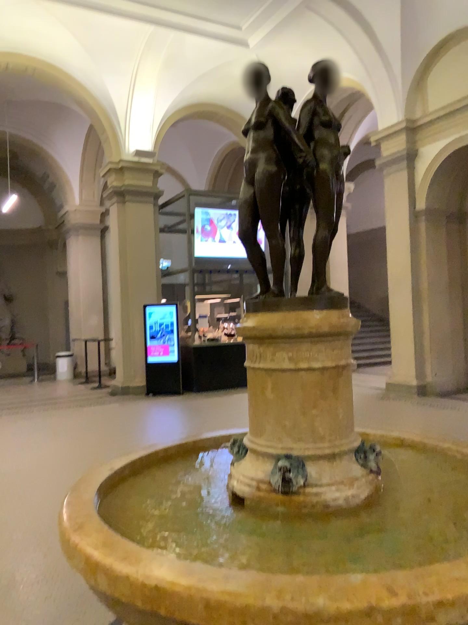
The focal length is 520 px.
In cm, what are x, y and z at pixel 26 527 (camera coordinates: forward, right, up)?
(378, -150, -161)

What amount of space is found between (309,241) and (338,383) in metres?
0.59

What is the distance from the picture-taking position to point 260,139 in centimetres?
219

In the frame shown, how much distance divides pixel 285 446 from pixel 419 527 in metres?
0.57

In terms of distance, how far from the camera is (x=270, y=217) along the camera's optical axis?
2088 millimetres

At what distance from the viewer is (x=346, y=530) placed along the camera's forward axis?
6.40ft

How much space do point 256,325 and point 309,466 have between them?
0.58 m

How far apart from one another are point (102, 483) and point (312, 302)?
48.6 inches

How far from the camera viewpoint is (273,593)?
132cm

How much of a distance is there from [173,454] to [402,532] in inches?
51.2

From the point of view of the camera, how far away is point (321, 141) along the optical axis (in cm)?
213

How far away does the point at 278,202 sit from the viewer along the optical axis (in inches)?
81.7

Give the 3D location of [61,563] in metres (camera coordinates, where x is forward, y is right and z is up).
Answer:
(3.24, -1.08, -1.61)

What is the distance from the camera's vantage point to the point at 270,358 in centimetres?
206

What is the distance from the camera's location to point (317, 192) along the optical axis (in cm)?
211

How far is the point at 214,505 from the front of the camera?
2.17 metres

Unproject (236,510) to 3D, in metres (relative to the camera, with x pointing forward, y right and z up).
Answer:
(2.11, 0.01, -0.83)

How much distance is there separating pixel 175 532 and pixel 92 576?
50 centimetres
